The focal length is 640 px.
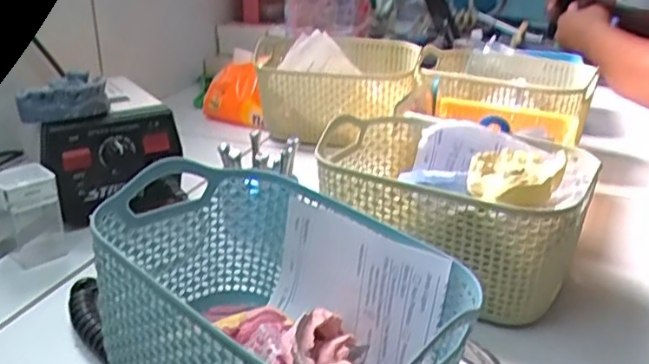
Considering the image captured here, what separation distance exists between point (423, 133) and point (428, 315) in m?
0.183

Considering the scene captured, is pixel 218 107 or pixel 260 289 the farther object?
pixel 218 107

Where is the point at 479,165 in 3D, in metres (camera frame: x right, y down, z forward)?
(0.091, -0.010, 0.375)

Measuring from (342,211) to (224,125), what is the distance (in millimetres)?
400

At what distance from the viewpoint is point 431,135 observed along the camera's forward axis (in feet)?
1.483

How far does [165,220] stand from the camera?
0.331m

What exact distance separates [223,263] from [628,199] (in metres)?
0.362

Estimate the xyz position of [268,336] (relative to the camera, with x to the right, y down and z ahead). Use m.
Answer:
(-0.027, 0.076, 0.312)

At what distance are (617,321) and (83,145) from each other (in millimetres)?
378

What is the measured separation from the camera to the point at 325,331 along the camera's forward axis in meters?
0.310

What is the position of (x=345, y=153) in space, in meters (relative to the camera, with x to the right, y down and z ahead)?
(0.015, -0.020, 0.454)

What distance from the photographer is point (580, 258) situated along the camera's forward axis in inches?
17.53

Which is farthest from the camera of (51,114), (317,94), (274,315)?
(317,94)

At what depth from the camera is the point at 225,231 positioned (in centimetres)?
36.3

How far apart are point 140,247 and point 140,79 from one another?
1.789 ft

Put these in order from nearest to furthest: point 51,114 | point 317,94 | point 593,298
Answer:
point 593,298, point 51,114, point 317,94

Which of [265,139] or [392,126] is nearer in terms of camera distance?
[392,126]

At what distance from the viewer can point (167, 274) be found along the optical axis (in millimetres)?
341

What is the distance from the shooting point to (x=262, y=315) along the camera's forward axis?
12.81 inches

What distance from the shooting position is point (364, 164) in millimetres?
477

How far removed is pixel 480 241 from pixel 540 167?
2.90 inches

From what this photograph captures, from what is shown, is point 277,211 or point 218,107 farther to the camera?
point 218,107

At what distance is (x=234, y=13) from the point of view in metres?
0.919
